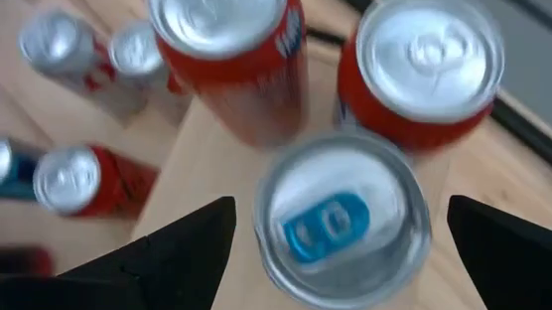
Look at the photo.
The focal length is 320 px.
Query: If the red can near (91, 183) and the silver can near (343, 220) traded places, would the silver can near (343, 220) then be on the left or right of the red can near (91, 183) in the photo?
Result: left
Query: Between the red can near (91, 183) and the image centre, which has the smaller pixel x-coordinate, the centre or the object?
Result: the object
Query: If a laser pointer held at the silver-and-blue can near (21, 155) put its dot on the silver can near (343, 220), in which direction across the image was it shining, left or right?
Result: right
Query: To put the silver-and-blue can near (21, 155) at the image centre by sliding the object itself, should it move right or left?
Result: right
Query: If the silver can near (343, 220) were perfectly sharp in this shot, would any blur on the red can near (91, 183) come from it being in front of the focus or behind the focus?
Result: behind the focus
